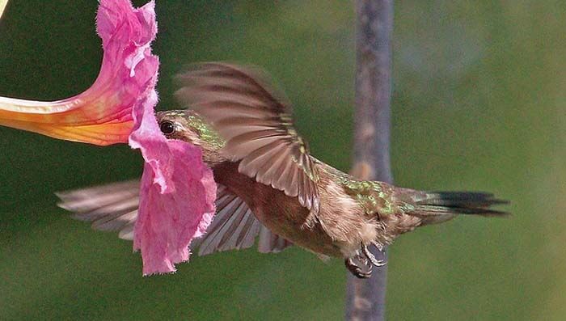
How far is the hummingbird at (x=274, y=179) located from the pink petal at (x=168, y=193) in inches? 1.4 inches
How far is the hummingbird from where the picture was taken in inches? 8.8 inches
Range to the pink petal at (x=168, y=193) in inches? 7.5 inches
